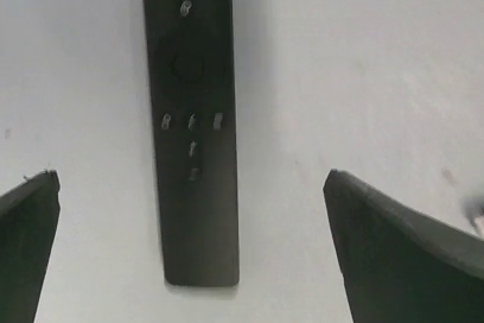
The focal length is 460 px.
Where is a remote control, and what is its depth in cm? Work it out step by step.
Pixel: (188, 17)
Endpoints: (155, 137), (235, 133)
Span in the image = sqrt((235 - 155)**2 + (137 - 133)**2) = 80 px
Physical span ~ 3.7 cm
Distance = focal length * physical span / span in the image = 460 * 3.7 / 80 = 21.3 cm
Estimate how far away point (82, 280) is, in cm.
25.3
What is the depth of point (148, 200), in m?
0.234
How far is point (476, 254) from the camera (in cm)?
8.5
